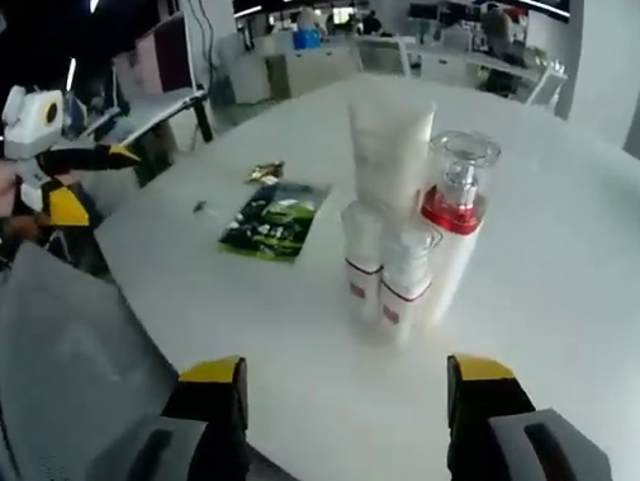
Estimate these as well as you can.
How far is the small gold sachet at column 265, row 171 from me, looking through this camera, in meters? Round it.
0.46 m.
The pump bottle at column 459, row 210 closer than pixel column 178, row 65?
Yes.
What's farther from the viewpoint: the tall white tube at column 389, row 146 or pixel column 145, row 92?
Looks like pixel column 145, row 92.
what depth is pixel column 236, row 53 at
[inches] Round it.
Its depth is about 125 in.
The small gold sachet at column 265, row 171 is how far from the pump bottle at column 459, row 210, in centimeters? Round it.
~38 cm
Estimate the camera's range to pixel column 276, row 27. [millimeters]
About 3877 mm from the camera.
